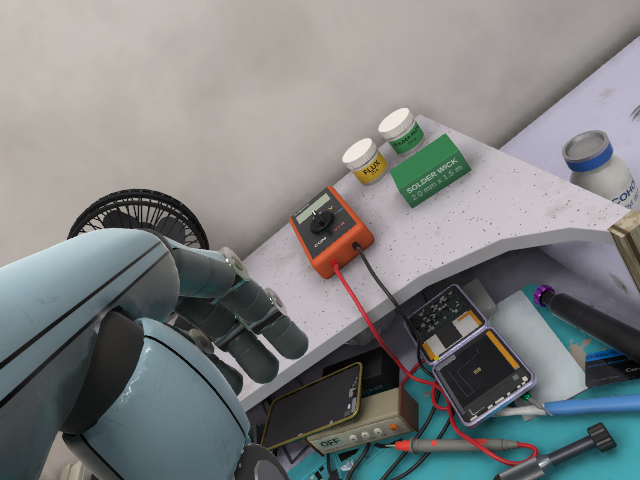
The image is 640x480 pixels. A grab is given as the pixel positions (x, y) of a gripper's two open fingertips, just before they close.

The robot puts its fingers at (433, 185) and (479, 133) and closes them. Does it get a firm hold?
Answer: No

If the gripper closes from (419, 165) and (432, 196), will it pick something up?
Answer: Yes

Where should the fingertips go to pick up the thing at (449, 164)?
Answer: [[397, 193], [470, 157]]

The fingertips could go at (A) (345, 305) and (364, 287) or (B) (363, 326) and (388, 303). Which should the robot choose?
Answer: A

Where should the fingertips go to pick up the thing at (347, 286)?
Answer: [[343, 300], [363, 284]]

